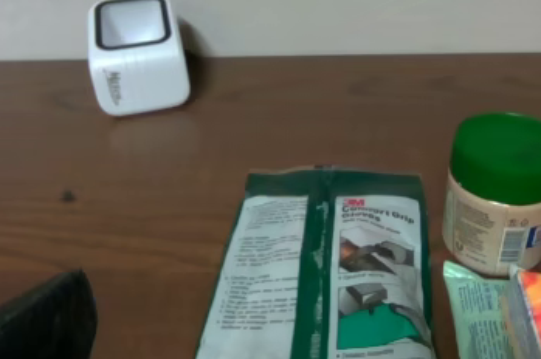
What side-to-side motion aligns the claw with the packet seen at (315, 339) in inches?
Left: 0.5 in.
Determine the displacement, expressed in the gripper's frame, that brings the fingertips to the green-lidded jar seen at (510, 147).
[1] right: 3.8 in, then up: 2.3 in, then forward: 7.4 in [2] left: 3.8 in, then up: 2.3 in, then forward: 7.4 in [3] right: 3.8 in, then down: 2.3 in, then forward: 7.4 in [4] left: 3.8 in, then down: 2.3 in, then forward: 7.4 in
3
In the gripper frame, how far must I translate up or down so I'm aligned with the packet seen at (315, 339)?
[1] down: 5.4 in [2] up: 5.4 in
1
